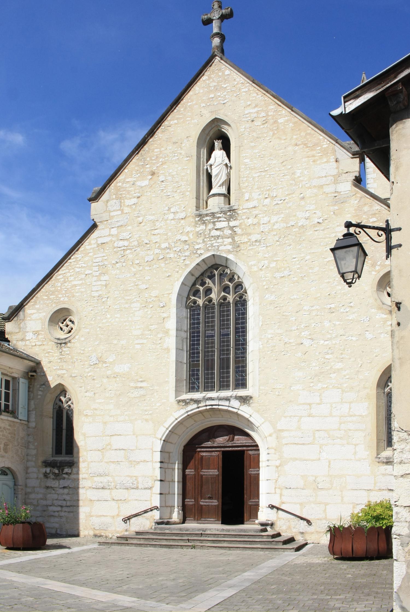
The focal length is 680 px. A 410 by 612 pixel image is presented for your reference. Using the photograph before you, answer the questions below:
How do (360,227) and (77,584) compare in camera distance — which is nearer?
(360,227)

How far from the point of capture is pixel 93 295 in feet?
52.7

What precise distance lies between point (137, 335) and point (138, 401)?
1.50m

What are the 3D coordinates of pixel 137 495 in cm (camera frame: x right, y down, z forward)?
(-145, 404, 1459)

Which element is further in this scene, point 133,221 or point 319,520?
point 133,221

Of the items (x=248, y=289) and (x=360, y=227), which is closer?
(x=360, y=227)

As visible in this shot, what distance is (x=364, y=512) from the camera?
11.1 meters

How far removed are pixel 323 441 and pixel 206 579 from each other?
14.5 feet

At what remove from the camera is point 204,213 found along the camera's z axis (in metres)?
15.5

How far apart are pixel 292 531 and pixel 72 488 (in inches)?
200

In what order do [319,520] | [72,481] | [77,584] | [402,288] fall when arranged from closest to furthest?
[402,288], [77,584], [319,520], [72,481]

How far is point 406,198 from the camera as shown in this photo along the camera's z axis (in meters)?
7.40

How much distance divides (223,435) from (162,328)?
2.71 metres

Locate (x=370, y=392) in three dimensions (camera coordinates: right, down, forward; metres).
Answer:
(3.14, 1.64, 12.97)

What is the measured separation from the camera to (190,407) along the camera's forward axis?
47.7 feet

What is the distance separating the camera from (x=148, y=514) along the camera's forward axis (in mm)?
14430

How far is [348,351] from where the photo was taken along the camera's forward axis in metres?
13.3

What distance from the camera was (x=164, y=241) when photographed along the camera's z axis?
51.5 ft

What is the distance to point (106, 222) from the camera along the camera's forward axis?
1648 centimetres

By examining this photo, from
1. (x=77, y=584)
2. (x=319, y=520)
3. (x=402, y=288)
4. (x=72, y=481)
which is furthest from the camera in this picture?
(x=72, y=481)

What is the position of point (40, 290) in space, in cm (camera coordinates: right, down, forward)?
(-403, -38, 1675)

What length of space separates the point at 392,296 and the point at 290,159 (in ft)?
26.8

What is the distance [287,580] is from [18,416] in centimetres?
846
